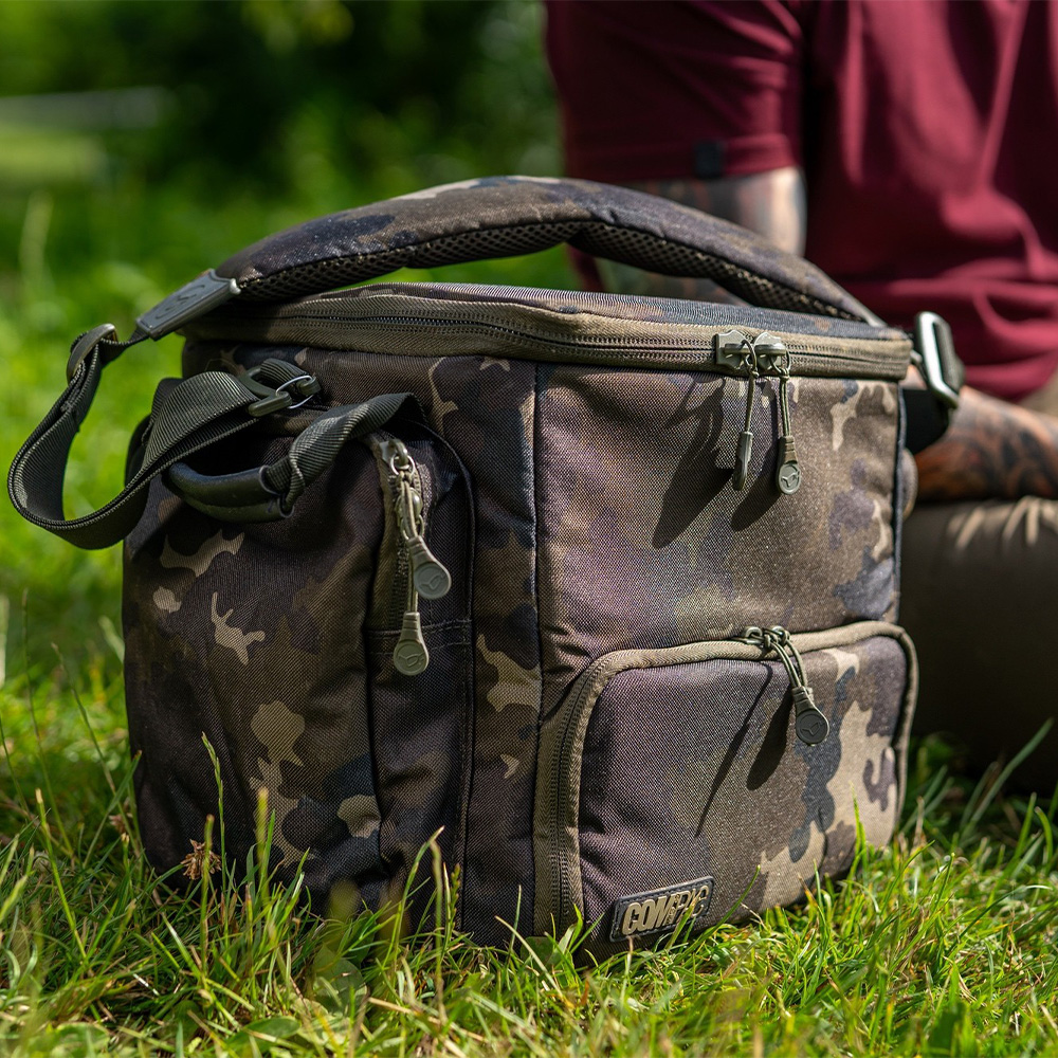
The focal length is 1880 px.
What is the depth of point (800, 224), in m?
1.078
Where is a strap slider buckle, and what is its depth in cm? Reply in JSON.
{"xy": [937, 359], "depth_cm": 97.3}
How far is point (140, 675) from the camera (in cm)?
84.0
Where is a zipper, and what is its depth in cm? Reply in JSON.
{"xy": [542, 338], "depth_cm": 76.8}
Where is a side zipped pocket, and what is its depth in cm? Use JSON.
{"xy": [420, 655], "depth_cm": 76.6}
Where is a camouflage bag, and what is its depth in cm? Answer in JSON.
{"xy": [510, 565], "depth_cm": 78.3}
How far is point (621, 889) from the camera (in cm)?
80.0
